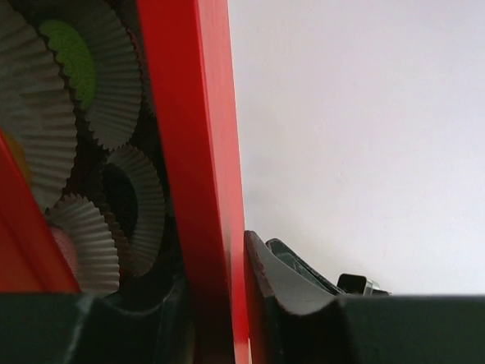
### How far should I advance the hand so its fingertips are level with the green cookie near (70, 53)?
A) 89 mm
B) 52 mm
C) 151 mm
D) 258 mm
A)

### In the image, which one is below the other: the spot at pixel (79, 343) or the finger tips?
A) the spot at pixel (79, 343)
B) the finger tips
A)

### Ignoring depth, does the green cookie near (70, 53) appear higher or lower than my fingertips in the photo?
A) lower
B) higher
B)

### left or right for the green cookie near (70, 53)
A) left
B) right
A)

